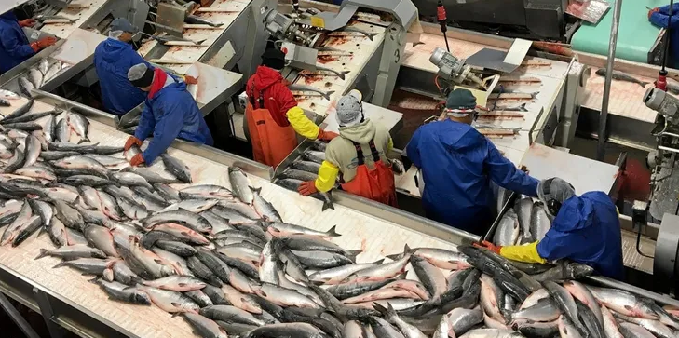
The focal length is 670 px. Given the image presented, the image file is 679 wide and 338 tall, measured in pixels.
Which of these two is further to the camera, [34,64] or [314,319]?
[34,64]

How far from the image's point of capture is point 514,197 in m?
4.55

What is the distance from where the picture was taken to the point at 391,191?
202 inches

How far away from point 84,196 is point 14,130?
58.5 inches

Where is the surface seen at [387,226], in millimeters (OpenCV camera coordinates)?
(323, 393, 4564)

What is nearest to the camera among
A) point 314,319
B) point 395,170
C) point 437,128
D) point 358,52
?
point 314,319

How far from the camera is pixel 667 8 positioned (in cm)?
676

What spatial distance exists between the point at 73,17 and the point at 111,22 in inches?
17.2

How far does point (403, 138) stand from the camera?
738 cm

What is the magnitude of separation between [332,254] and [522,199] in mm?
1323

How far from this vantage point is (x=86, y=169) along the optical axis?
547 cm

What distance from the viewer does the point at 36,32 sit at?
7614 millimetres

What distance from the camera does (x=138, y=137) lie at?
5.67 metres

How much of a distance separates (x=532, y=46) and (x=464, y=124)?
1966mm

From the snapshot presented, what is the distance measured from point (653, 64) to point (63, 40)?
20.3 feet

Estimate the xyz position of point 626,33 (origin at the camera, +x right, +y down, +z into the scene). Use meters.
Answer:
(2.86, -1.35, 6.75)

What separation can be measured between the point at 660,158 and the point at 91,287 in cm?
397

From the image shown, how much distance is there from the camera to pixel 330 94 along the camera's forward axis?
608cm

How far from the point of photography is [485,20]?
7644 mm

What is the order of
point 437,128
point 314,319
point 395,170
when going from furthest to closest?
point 395,170
point 437,128
point 314,319

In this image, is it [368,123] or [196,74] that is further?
[196,74]

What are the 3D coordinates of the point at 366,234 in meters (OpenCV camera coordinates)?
(0.18, 0.44, 4.52)
